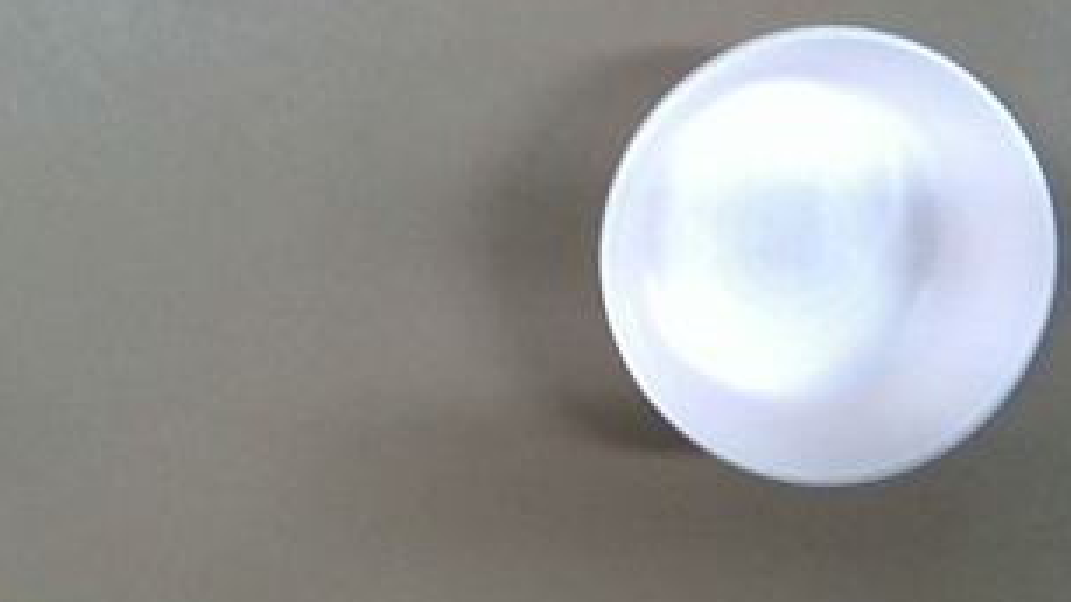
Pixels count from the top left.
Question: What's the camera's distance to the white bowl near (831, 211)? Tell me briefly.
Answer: The white bowl near (831, 211) lies at roughly 15.5 inches from the camera.

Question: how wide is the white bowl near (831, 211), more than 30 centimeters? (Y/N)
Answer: N

